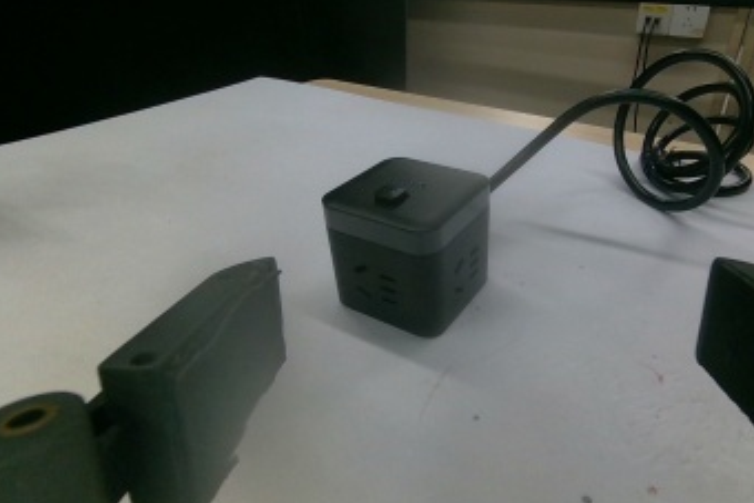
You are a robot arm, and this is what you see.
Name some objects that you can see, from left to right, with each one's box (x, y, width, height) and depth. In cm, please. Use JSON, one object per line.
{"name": "black cube power strip", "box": [322, 157, 168, 180], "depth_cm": 19.0}
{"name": "white wall socket", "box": [636, 2, 36, 33], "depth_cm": 123.2}
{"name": "white wall socket", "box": [668, 4, 42, 34], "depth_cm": 121.4}

